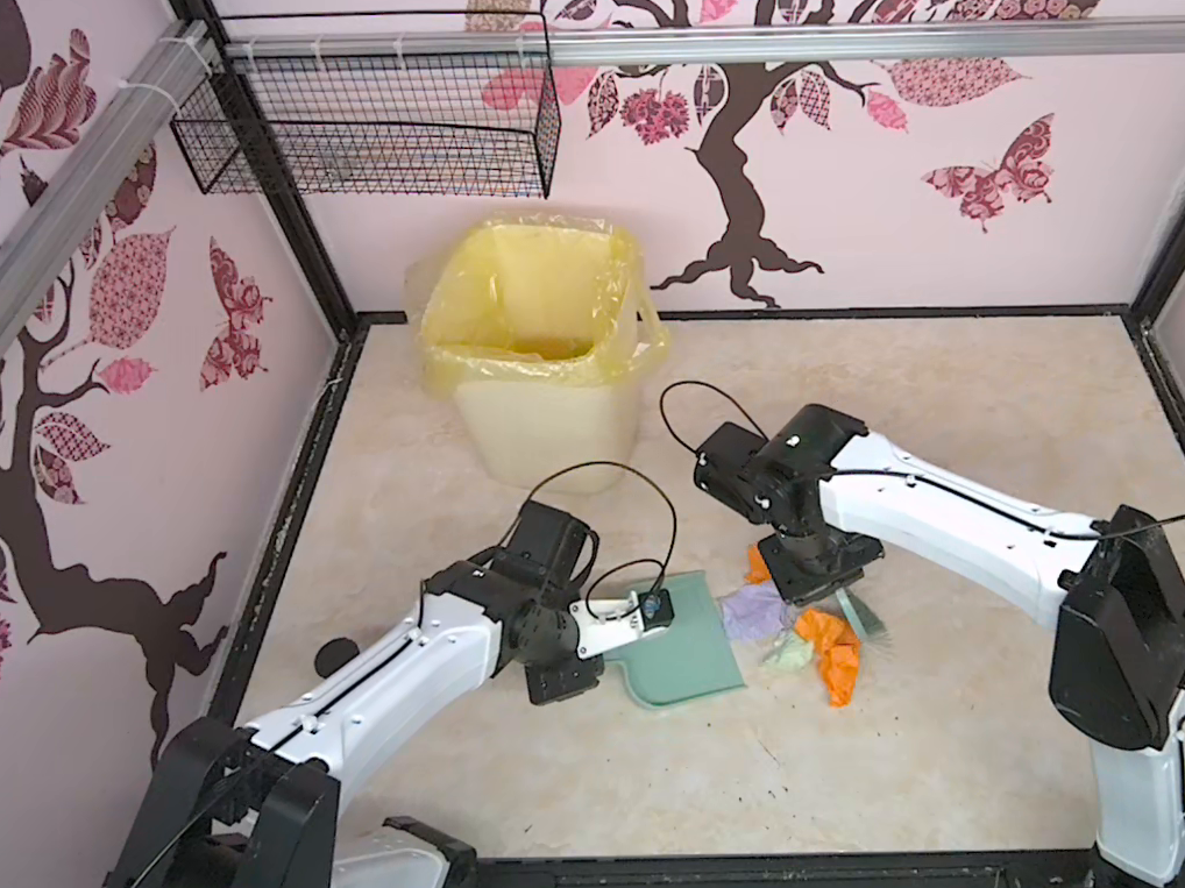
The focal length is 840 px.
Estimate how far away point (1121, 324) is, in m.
1.230
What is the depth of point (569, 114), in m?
1.015
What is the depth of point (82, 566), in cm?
75.9
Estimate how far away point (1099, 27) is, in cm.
94.0
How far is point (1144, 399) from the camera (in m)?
1.138
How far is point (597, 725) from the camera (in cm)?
87.2
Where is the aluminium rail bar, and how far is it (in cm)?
(165, 97), 81.2 cm
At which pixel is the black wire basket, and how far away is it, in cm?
(349, 104), 95.7 cm
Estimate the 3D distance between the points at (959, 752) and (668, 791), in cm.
29.6
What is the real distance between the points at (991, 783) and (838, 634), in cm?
20.2
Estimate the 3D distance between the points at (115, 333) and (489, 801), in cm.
57.4
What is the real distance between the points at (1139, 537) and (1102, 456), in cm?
62.0
